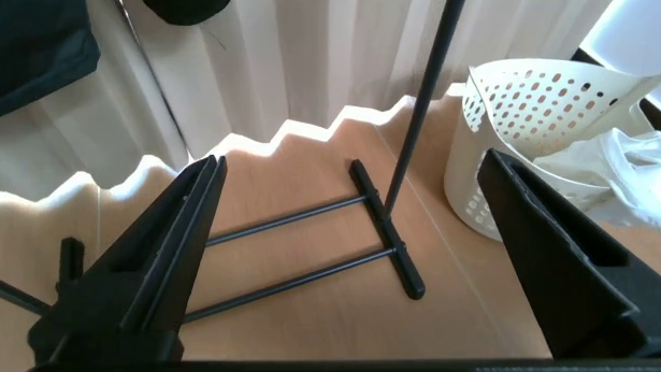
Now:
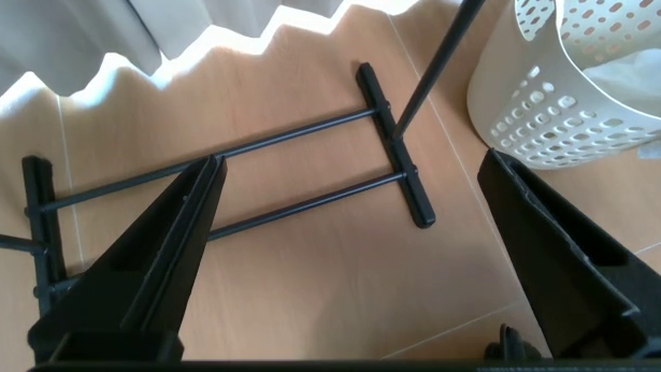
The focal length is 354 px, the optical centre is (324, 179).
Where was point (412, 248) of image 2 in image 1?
[406, 318]
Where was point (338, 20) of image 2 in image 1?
[333, 130]
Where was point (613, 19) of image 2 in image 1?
[548, 121]
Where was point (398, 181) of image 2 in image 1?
[389, 256]
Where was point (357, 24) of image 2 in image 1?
[349, 132]
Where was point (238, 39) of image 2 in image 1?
[251, 144]
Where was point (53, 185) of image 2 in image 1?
[83, 263]
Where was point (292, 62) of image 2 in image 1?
[296, 161]
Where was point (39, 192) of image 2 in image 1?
[71, 269]
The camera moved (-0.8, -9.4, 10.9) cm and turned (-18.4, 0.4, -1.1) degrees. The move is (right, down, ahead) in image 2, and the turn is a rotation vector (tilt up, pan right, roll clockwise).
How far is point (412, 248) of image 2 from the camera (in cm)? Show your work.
In image 1: (406, 318)
Lens distortion: small
Corrected for the turn = (406, 318) rotated by (18.4, -0.4, 1.1) degrees = (396, 199)
Disparity in y = 199 − 248 = -49 px
Pixels from centre = 199 − 179 = 20 px
Depth = (focal length × move down − pixels from centre × move ahead) ÷ disparity = (354 × (-9.4) − 20 × 10.9) ÷ (-49) = (-3327.6 − 218) ÷ (-49) = -3545.6 ÷ (-49) = 72.4 cm
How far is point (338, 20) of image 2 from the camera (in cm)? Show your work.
In image 1: (333, 130)
Lens distortion: small
Corrected for the turn = (333, 130) rotated by (18.4, -0.4, 1.1) degrees = (334, 4)
Disparity in y = 4 − 20 = -16 px
Pixels from centre = 4 − 179 = -175 px
Depth = (focal length × move down − pixels from centre × move ahead) ÷ disparity = (354 × (-9.4) − (-175) × 10.9) ÷ (-16) = (-3327.6 − (-1907.5)) ÷ (-16) = -1420.1 ÷ (-16) = 88.8 cm
